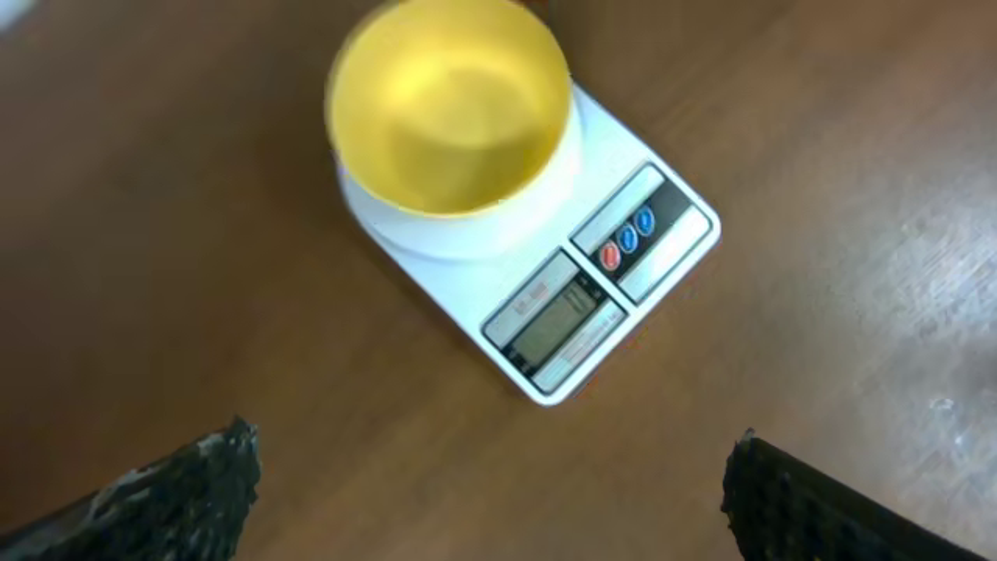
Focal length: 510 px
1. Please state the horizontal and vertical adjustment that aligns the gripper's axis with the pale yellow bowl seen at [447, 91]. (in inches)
Left 1.2 in, then up 1.7 in.
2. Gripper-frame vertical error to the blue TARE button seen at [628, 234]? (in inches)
Down 1.3 in.
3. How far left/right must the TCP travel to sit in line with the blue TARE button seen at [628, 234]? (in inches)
Right 3.0 in.
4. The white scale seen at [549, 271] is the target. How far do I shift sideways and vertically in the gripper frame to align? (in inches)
Right 1.2 in, then down 2.1 in.
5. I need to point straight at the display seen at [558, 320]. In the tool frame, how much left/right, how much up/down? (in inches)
Right 1.4 in, then down 3.0 in.
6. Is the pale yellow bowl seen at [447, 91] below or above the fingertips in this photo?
Above.
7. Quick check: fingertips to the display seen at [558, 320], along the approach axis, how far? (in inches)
7.2 in.
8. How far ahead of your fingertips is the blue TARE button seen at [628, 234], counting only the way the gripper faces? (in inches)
8.1 in.
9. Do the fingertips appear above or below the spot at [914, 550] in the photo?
Above.
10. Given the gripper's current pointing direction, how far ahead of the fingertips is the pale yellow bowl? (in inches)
9.6 in.
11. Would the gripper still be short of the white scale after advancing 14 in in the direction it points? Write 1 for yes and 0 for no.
0
